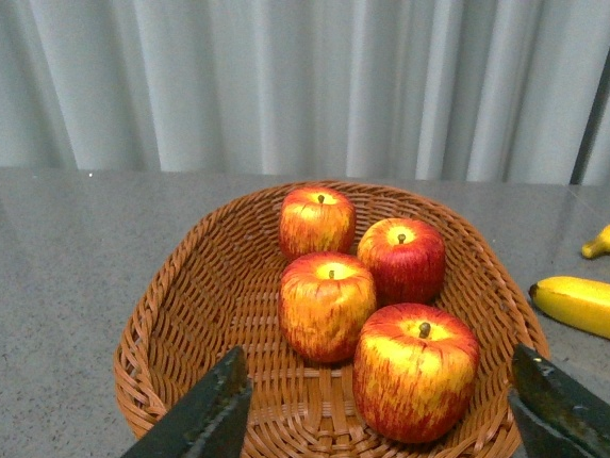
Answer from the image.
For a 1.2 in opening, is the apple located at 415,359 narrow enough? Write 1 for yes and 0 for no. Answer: 0
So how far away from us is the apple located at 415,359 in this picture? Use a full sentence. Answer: The picture puts the apple located at 415,359 at a depth of 8.0 in.
